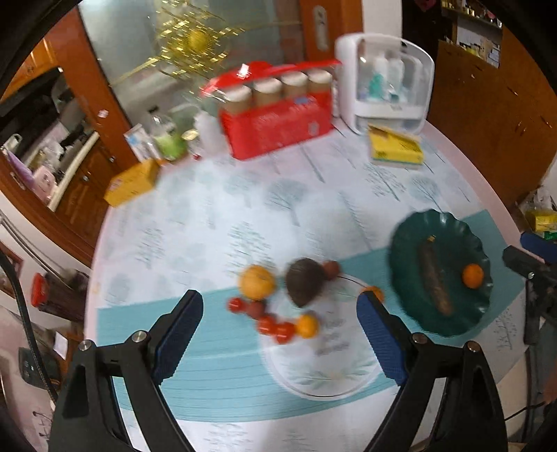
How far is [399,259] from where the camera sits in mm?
309

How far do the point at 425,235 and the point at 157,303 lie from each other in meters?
0.516

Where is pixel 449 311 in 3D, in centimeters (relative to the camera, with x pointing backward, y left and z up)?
(-23.8, -27.0, -11.8)

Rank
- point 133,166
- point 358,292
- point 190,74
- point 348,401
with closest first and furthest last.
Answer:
point 348,401 → point 358,292 → point 190,74 → point 133,166

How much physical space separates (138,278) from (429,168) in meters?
0.732

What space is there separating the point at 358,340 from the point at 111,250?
23.01 inches

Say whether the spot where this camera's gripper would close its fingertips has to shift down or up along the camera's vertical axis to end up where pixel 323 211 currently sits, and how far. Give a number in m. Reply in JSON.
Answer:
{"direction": "up", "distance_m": 0.082}

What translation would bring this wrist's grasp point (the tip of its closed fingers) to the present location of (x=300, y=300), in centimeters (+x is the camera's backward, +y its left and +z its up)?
(-15.4, -3.2, -5.5)

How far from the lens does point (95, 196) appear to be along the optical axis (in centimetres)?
109.8

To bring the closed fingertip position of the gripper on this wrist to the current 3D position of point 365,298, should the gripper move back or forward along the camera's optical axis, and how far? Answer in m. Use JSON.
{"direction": "back", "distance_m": 0.030}

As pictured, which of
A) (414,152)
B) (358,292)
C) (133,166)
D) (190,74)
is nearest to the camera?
(358,292)

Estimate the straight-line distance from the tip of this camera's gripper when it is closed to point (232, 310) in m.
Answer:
0.205

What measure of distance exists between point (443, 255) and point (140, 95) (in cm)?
86.3

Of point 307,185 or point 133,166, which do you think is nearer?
point 307,185

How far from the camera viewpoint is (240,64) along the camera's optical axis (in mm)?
464

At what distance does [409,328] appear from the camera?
0.262m

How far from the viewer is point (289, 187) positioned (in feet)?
1.459

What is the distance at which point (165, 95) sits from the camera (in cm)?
47.6

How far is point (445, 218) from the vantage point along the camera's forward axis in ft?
1.061

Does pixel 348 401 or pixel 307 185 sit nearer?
pixel 348 401

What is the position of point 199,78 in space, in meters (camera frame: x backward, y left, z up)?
(-0.463, 0.224, 0.454)

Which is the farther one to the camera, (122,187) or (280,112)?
(122,187)

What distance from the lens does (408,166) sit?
424 millimetres

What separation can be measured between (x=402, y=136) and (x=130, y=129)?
2.519 ft

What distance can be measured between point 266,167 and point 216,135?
17.8 centimetres

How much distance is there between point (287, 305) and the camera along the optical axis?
31.8 cm

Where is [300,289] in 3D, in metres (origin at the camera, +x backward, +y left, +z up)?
(-0.283, -0.031, -0.073)
